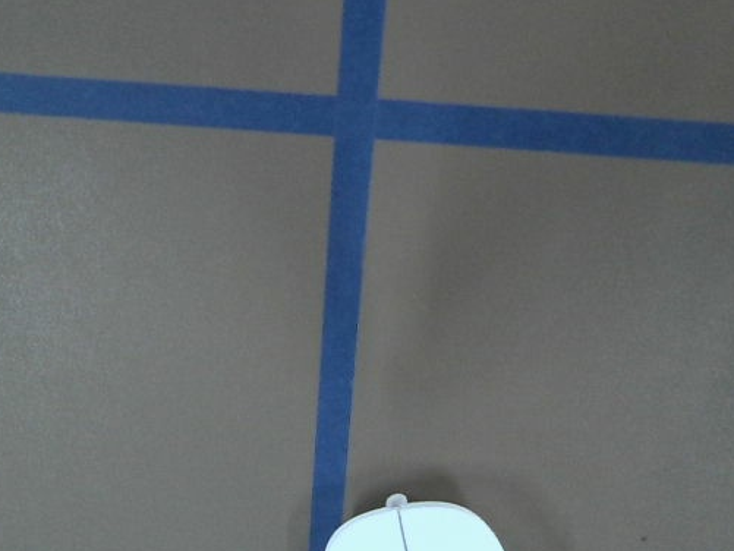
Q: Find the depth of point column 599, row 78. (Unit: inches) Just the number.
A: 6.7
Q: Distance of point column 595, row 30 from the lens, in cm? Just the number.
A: 16.5
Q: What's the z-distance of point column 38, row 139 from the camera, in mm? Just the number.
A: 176
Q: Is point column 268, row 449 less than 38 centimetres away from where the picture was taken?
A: Yes
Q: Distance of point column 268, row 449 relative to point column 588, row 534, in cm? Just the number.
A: 10.2
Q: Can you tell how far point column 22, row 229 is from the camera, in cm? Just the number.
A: 18.4
